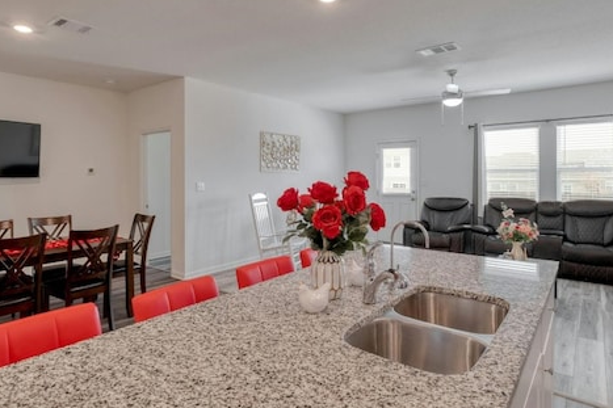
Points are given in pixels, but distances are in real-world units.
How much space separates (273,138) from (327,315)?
494 centimetres

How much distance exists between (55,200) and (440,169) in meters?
5.88

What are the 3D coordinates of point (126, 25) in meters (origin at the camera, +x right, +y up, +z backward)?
(-1.50, 1.49, -3.07)

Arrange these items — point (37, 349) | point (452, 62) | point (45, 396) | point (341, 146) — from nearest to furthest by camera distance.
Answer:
point (45, 396) < point (37, 349) < point (452, 62) < point (341, 146)

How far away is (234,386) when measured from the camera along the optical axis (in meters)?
0.95

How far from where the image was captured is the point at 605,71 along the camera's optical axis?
4713 millimetres

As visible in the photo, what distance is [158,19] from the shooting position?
9.69ft

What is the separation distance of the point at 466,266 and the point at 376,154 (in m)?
5.49

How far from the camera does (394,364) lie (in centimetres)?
105

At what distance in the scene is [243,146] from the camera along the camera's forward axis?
5.58 metres

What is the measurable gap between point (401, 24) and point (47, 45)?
128 inches

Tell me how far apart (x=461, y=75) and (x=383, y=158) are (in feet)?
8.99

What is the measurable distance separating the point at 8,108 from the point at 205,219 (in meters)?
2.70

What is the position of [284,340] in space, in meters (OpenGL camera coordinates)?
(-0.07, -0.41, -1.20)

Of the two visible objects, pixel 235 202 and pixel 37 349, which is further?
pixel 235 202

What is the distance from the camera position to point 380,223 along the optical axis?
1.46m

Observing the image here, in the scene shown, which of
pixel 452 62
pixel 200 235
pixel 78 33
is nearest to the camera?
pixel 78 33

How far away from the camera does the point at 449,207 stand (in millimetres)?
6153

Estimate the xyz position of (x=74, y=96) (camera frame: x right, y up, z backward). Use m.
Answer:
(-3.14, 1.46, -5.04)

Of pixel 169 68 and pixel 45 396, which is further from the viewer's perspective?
pixel 169 68

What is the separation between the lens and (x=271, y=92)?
568 cm

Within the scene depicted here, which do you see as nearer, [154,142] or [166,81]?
[166,81]

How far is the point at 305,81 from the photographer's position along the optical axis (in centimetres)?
507
